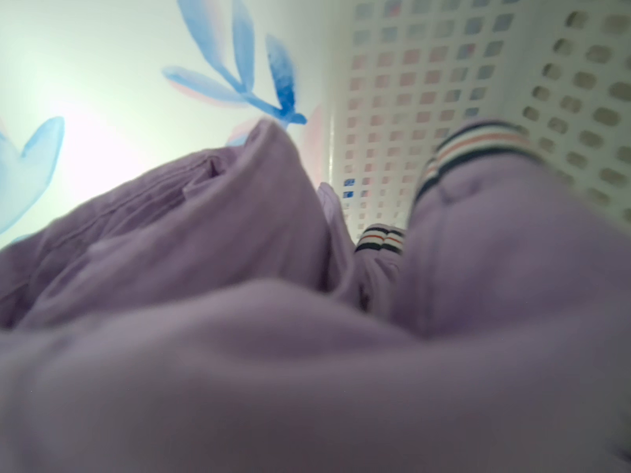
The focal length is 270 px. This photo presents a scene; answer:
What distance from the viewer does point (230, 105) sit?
164 mm

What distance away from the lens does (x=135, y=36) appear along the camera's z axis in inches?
5.16

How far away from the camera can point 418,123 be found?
0.17 meters

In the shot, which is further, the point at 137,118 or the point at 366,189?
the point at 366,189

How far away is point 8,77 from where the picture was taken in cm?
12.5

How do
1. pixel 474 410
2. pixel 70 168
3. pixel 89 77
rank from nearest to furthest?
pixel 474 410
pixel 89 77
pixel 70 168

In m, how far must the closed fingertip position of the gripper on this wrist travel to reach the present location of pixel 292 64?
0.16

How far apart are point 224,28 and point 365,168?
116 mm

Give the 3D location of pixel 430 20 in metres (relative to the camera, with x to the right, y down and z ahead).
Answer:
(0.056, -0.100, 0.138)

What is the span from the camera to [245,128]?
0.574 feet

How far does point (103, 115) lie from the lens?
0.486 ft

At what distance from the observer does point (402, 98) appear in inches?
6.39

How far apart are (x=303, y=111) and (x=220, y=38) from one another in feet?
0.20

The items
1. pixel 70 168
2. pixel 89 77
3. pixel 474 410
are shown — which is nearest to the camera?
pixel 474 410

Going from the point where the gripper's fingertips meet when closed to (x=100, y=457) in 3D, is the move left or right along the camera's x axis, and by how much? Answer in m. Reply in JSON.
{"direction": "left", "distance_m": 0.029}

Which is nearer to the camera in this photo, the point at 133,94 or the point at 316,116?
the point at 133,94

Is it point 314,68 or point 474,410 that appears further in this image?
point 314,68

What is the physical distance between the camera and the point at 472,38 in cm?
14.6

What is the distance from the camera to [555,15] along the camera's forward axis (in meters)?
0.13

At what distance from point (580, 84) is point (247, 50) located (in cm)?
16.3

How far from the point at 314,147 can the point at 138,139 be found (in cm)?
11.8

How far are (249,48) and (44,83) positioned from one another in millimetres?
115

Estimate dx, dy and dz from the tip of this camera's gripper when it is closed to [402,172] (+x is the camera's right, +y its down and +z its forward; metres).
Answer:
(0.070, -0.093, 0.100)

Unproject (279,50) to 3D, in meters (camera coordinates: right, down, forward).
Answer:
(-0.022, -0.101, 0.153)

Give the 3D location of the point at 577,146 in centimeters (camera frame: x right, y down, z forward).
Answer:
(12.2, -4.0, 13.8)

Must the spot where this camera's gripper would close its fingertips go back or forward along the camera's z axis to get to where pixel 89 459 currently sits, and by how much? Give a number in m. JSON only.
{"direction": "back", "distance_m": 0.051}
